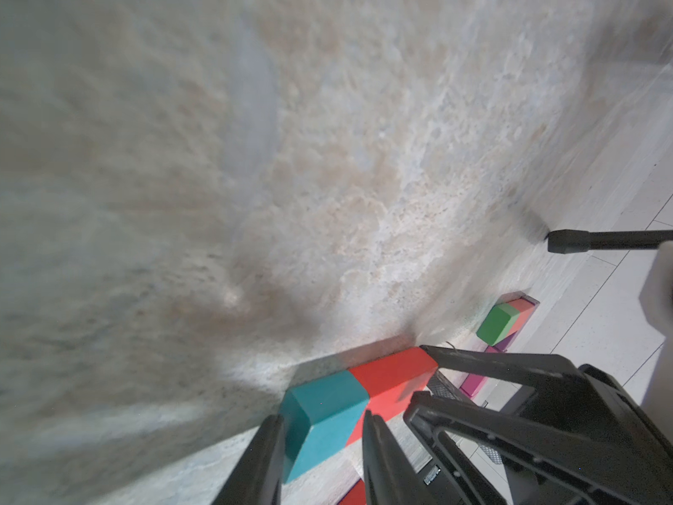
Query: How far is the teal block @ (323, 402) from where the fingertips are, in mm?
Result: 7 mm
